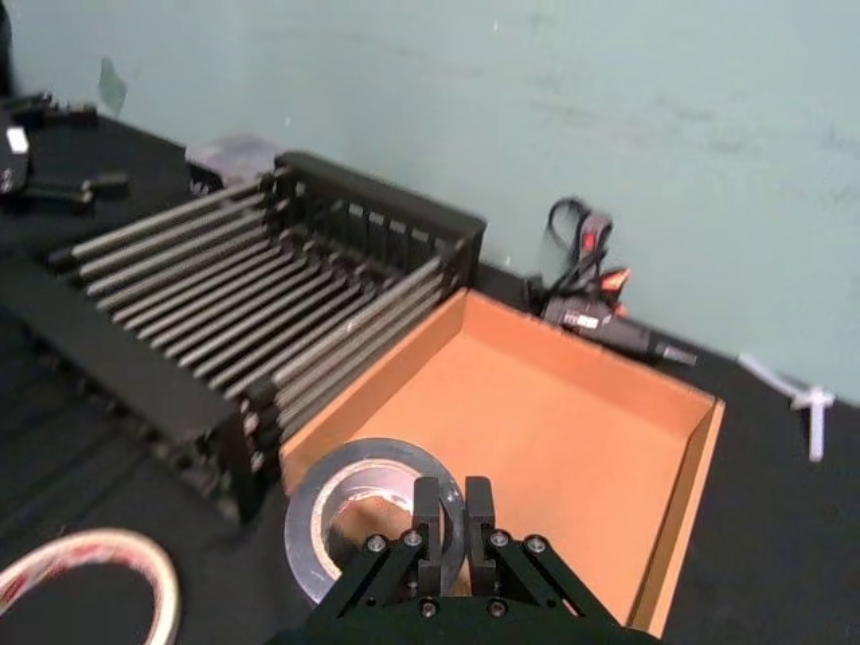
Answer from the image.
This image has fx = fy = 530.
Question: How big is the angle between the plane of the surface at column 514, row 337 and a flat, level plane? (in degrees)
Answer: 88 deg

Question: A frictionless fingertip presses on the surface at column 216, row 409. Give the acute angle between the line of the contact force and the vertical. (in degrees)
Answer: 3 deg

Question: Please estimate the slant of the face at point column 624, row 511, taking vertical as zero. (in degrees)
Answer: 89 deg

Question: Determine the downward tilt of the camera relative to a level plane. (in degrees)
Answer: 37 deg

